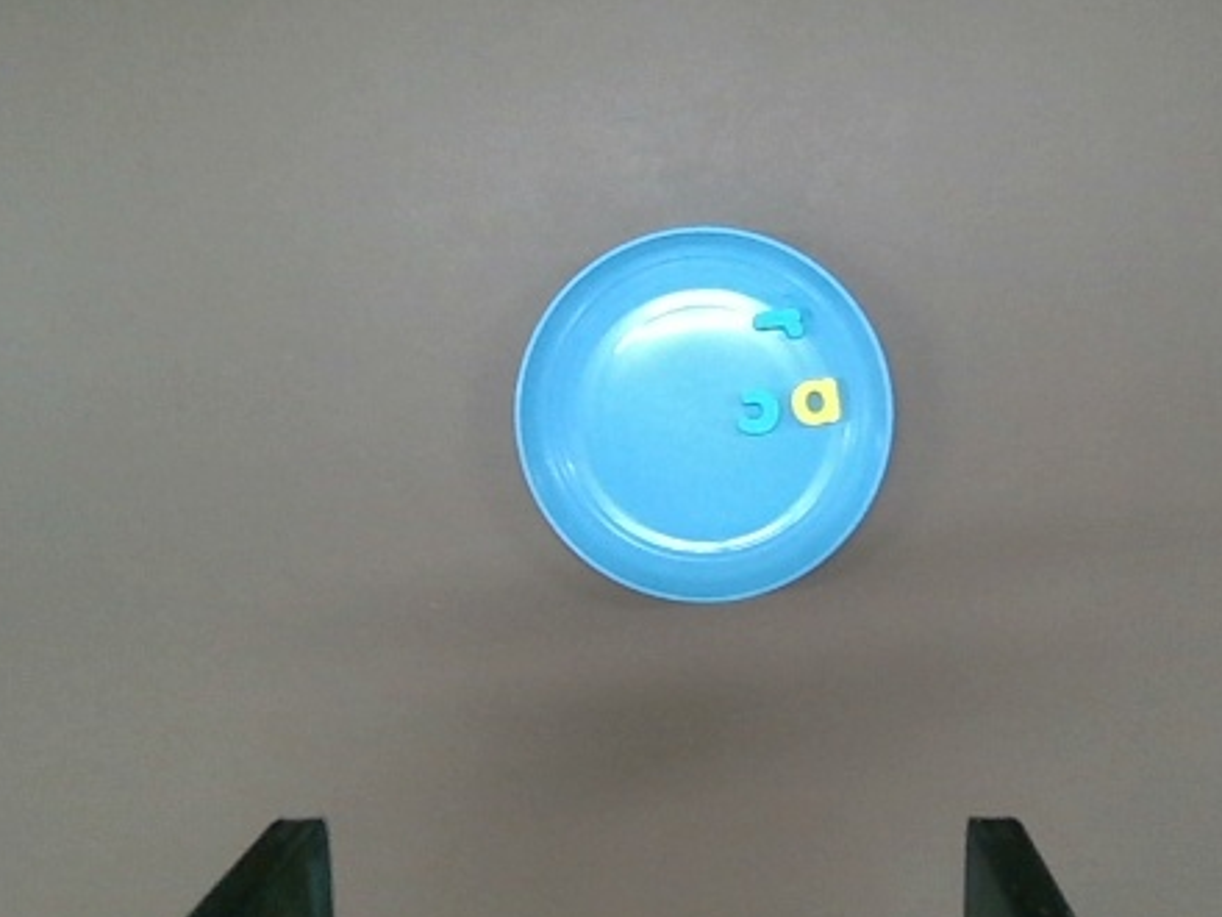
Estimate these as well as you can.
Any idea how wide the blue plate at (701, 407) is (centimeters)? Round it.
20 cm
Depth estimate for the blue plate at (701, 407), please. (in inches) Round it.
23 in
